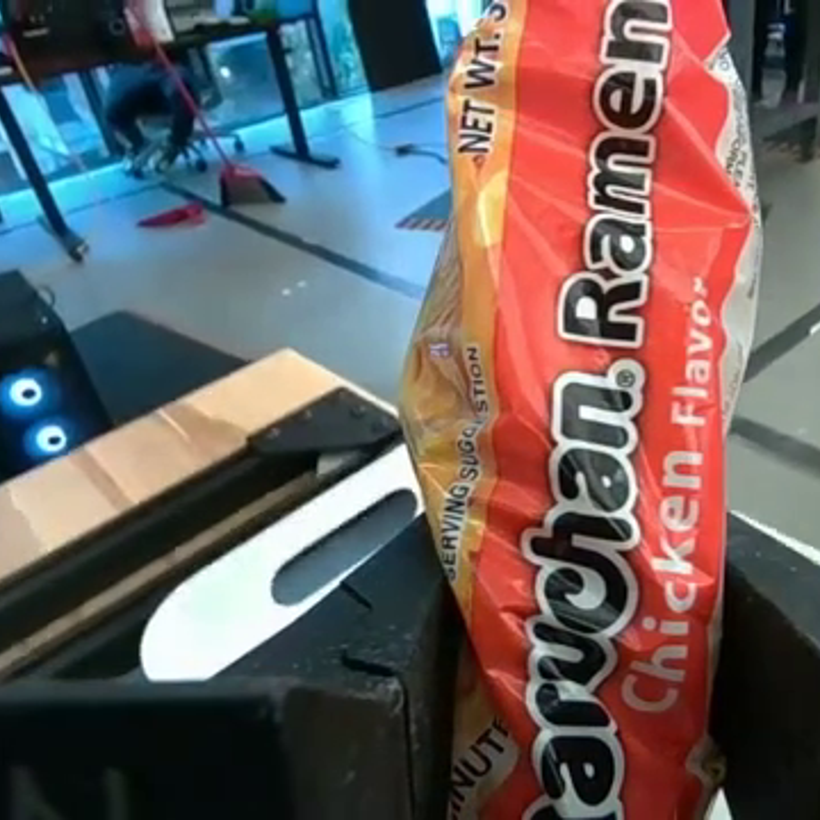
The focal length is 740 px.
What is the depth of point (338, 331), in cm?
227.8
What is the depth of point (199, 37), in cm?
309.3
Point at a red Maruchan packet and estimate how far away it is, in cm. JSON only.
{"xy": [579, 345], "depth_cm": 7.6}
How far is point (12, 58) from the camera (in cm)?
275.2
